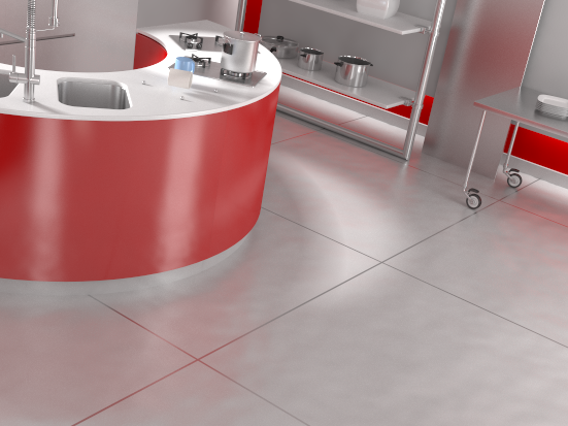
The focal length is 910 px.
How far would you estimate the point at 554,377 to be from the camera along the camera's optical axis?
4.18 metres

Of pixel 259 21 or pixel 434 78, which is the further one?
pixel 259 21

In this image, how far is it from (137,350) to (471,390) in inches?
57.3

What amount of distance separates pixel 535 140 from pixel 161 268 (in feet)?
11.3

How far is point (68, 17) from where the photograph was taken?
6395 mm

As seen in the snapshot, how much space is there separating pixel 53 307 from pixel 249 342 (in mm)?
894

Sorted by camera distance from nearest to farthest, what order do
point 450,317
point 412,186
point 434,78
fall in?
1. point 450,317
2. point 412,186
3. point 434,78

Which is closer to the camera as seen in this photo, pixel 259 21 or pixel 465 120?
pixel 465 120

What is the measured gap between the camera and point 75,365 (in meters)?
3.67

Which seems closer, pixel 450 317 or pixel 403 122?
pixel 450 317

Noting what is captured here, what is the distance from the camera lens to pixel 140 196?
4059 mm

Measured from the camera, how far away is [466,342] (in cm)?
434

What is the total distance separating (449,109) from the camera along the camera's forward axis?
21.6 feet

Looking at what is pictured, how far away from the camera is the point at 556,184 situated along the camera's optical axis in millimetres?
6604

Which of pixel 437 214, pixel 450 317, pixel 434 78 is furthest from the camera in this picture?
pixel 434 78

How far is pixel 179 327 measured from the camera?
160 inches

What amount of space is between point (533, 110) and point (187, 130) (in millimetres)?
2573

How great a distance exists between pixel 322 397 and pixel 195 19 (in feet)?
14.7

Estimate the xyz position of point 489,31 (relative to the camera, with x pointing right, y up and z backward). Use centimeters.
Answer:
(138, 122, -627)

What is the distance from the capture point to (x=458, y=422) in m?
3.73

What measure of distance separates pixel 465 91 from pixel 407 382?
3072 mm

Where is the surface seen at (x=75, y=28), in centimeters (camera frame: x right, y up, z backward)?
(-147, 130, -648)

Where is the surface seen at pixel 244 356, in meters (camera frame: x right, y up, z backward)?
(-0.17, -0.62, -3.93)
